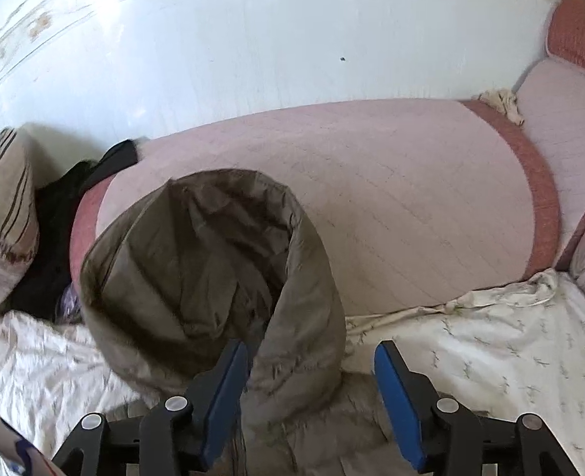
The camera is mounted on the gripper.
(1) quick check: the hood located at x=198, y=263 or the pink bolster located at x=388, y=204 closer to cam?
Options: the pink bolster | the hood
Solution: the hood
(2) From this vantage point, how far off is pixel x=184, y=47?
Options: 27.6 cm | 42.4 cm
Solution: 42.4 cm
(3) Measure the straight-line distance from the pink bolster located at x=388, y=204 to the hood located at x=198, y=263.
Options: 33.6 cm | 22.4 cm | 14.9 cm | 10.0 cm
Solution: 22.4 cm
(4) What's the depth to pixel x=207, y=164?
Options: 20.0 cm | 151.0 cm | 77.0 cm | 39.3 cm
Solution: 39.3 cm
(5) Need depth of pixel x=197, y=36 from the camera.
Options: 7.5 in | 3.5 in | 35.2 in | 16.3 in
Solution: 16.3 in
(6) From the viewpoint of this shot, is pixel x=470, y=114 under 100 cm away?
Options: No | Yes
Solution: Yes
